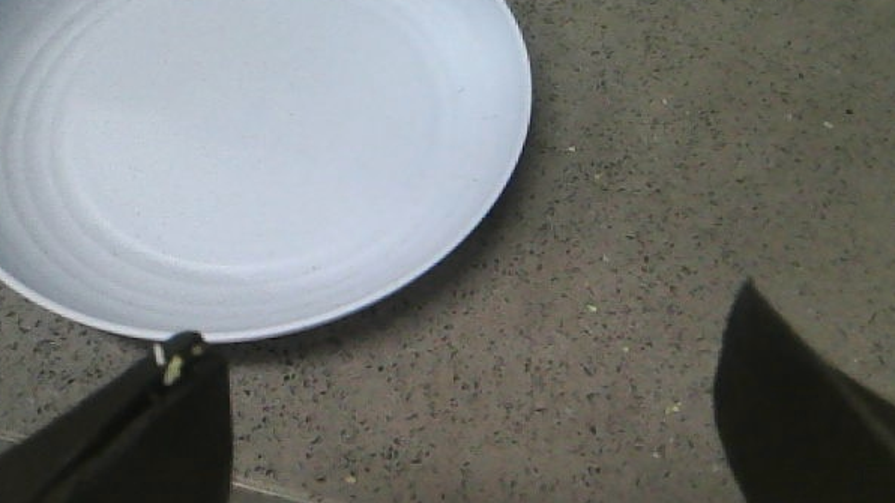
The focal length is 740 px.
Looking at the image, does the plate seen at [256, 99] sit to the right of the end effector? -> no
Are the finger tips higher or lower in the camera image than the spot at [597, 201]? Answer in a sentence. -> The finger tips are lower in the camera image.
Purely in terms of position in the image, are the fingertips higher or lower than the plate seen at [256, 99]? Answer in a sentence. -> The fingertips are lower in the image.
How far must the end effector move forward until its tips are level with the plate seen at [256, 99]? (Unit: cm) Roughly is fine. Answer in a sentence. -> The forward distance from the fingertips along the gripper's axis to the plate seen at [256, 99] is 21 centimeters.
